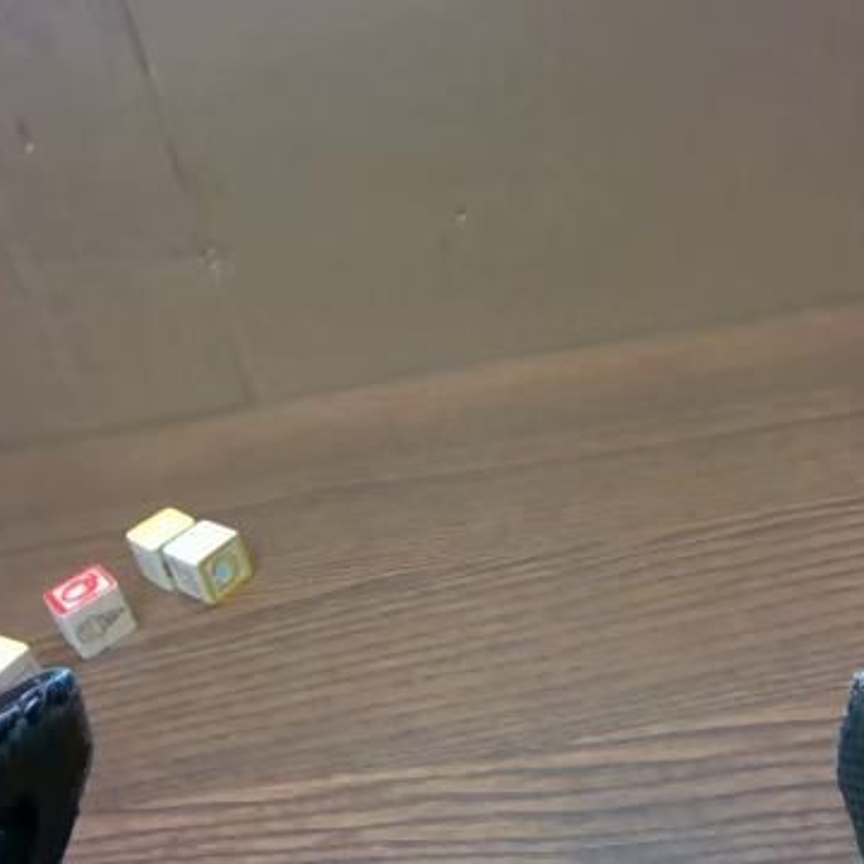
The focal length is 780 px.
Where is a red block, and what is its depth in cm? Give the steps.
Pixel: (87, 596)
Edge pixels: (71, 576), (110, 645)
Span in pixels = sqrt((110 - 71)^2 + (645 - 576)^2) = 79 px
Actual span ≈ 4.1 cm
Depth = focal length * actual span / span in pixels = 780 * 4.1 / 79 = 40.5 cm
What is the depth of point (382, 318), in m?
0.61
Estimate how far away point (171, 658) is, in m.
0.38
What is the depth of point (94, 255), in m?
0.59
